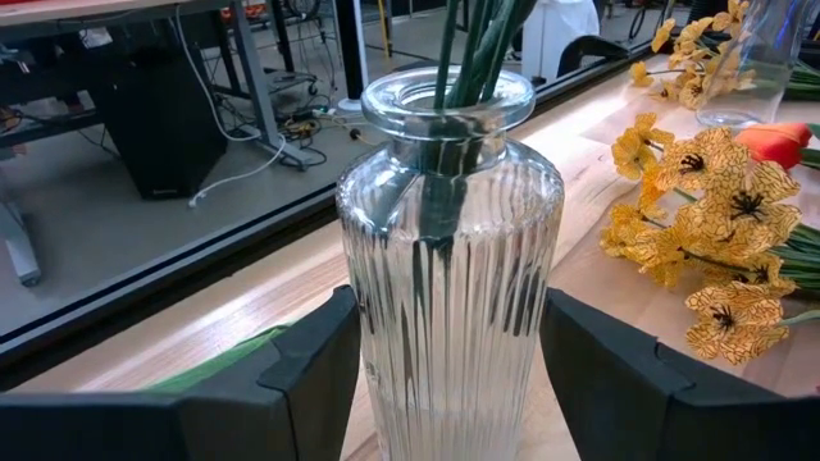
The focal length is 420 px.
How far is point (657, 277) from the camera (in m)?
0.22
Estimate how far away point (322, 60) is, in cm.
361.8
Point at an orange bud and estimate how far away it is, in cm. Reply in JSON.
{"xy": [775, 141], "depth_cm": 29.6}
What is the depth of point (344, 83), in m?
3.13
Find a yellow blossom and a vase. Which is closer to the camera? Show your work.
Yellow blossom: at (736, 332), depth ≈ 15.4 cm
Vase: at (451, 196), depth ≈ 7.8 cm
Depths: 7.8 < 15.4
Closer to the camera: vase
